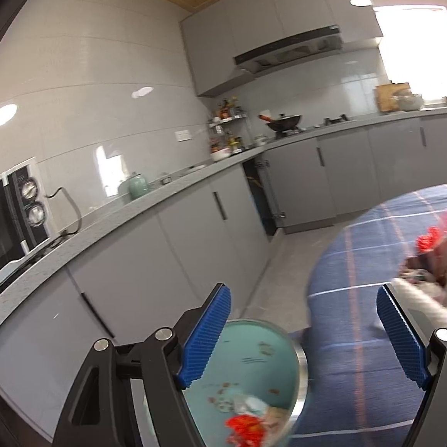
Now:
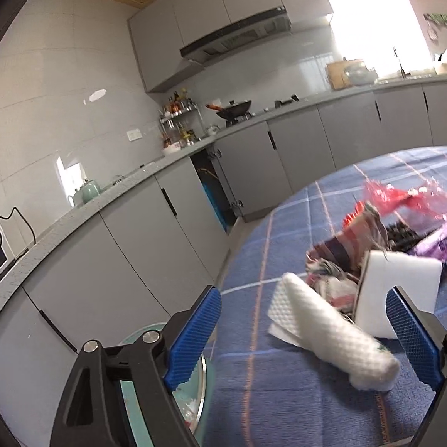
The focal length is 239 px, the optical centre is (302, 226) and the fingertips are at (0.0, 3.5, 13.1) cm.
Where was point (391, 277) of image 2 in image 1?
out of view
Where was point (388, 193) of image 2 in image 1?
out of view
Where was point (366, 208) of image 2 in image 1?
out of view
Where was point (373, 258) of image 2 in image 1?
out of view
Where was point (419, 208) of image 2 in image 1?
out of view
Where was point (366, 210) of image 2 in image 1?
out of view
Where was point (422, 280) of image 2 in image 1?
out of view
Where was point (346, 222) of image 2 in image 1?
[420, 242]
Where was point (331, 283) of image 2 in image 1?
[428, 287]
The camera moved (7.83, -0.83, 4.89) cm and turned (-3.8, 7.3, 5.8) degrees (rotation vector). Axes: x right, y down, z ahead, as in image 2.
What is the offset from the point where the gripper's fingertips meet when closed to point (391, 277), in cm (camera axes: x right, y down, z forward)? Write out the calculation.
In image 1: out of view, so can't triangulate
Depth by eye ≈ 14.1 cm
Right of the camera ≈ 5.6 cm
Down from the camera ≈ 3.2 cm
Offset = (right, down, depth) - fingertips = (5.6, 3.2, 14.1) - (0.0, 3.5, 13.1) = (5.6, -0.3, 1.0) cm
Would the fingertips close on that exact spot? no
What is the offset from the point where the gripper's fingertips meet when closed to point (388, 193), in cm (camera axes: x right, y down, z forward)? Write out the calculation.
In image 1: out of view, so can't triangulate
Depth by eye ≈ 23.7 cm
Right of the camera ≈ 8.9 cm
Down from the camera ≈ -3.4 cm
Offset = (right, down, depth) - fingertips = (8.9, -3.4, 23.7) - (0.0, 3.5, 13.1) = (8.9, -6.9, 10.6) cm
Would the fingertips close on that exact spot? no
